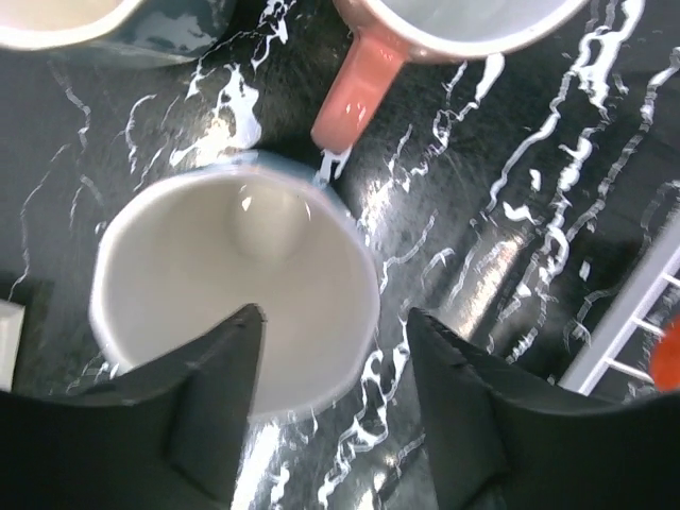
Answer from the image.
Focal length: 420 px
(1) Suppose a detector swapped the horizontal pixel positions of the dark grey mug at (119, 32) and the salmon-orange mug at (397, 32), with x growing rightward. Would the x-value it gives the dark grey mug at (119, 32) be too small or too large?
Solution: too large
(2) Does nudging the salmon-orange mug at (397, 32) on its left side, as the camera sees it, move it farther or closer, relative to the dark grey mug at (119, 32)?
Solution: farther
